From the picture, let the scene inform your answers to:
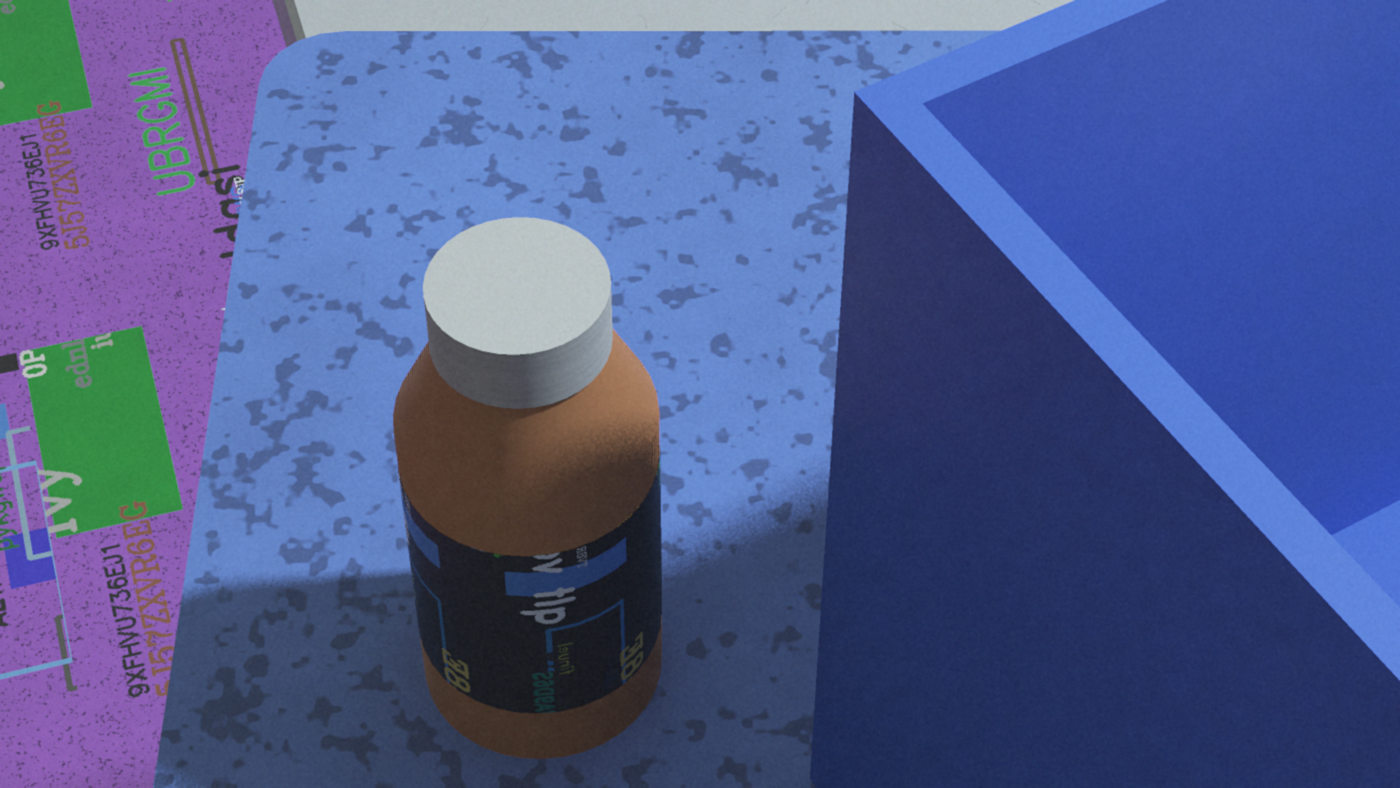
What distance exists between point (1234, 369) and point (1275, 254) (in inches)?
1.05

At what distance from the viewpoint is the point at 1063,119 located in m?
0.375

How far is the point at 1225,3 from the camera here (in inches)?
14.85

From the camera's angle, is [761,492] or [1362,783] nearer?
[1362,783]

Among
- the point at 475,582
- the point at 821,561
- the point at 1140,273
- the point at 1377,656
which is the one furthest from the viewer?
the point at 821,561

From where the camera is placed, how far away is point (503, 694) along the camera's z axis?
0.473m

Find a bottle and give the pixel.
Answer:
[531,495]

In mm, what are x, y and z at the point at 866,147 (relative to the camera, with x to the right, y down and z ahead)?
(23, -33, 360)

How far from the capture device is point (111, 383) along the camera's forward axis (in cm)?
160.2

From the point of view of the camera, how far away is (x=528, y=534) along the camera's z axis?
43.7cm

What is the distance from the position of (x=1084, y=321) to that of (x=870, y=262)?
51 millimetres

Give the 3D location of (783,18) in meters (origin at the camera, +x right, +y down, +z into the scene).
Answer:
(0.020, -0.088, 0.622)

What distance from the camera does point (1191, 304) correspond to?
0.429 metres

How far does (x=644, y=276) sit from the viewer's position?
0.568 meters

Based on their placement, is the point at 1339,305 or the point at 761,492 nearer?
the point at 1339,305

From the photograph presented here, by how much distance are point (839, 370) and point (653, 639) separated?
4.04 inches

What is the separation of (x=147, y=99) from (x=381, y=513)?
129.5 cm

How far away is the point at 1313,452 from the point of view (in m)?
0.490
